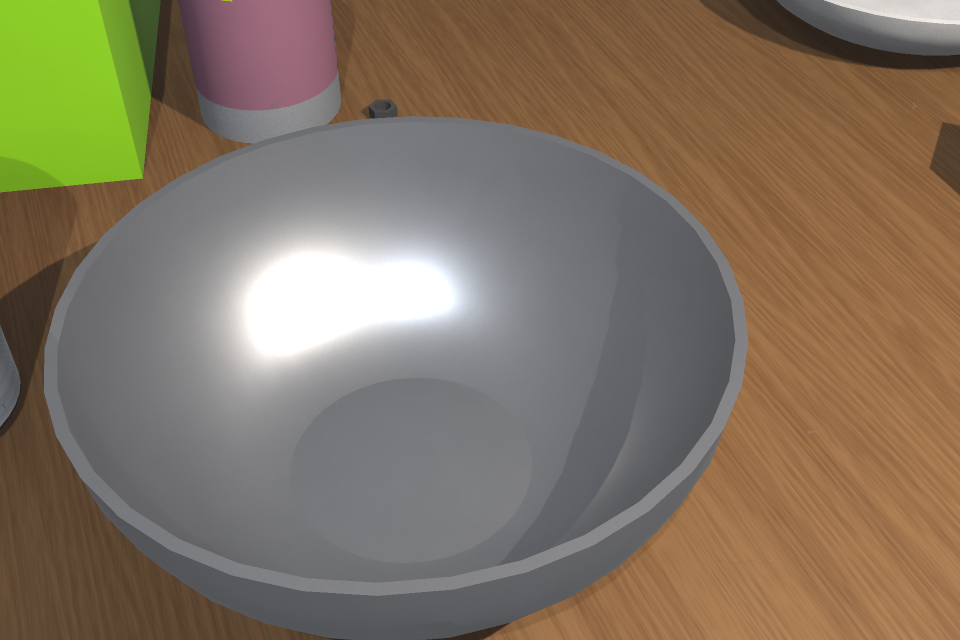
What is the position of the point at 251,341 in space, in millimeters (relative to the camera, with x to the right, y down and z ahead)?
(-67, 6, 345)

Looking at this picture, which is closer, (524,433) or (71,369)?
(71,369)

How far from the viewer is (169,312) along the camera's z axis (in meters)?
0.328

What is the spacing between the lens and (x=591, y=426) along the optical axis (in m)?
0.328

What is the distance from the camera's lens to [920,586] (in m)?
0.300

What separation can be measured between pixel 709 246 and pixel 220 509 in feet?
0.472

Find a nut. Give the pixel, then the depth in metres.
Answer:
(382,109), 0.466 metres

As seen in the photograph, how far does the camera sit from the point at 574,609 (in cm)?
29.6

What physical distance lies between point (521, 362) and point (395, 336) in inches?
1.57

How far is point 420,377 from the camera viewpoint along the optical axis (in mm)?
352

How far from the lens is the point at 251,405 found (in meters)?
0.337

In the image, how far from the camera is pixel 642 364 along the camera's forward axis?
0.325 metres

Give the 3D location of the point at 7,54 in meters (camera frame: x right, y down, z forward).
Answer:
(-0.159, -0.089, 0.396)

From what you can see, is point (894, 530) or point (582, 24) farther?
point (582, 24)

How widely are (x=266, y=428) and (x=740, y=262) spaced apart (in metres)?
0.168

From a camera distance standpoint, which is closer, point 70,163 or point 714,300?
point 714,300

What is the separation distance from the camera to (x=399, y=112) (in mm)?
467

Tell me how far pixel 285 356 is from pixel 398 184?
62 millimetres
